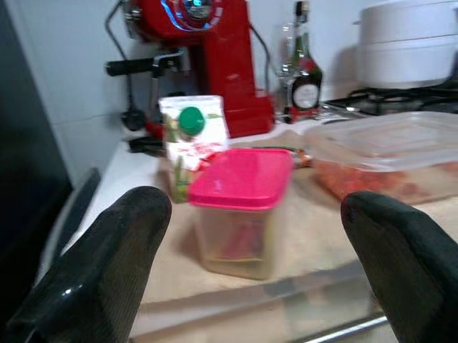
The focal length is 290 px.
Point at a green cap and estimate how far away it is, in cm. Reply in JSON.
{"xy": [191, 121], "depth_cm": 29.1}
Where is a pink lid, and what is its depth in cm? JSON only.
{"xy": [247, 179], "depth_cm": 21.3}
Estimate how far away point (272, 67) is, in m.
0.659
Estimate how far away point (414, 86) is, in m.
0.598
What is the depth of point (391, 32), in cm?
57.7
